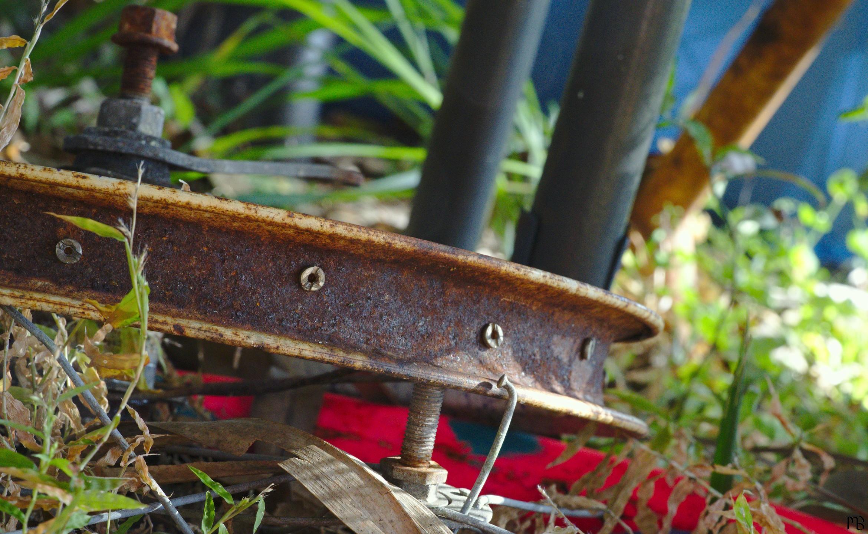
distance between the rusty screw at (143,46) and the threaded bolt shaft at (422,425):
11.7 centimetres
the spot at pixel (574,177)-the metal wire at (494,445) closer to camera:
the metal wire at (494,445)
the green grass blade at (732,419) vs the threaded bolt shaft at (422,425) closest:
the threaded bolt shaft
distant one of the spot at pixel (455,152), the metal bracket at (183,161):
the spot at pixel (455,152)
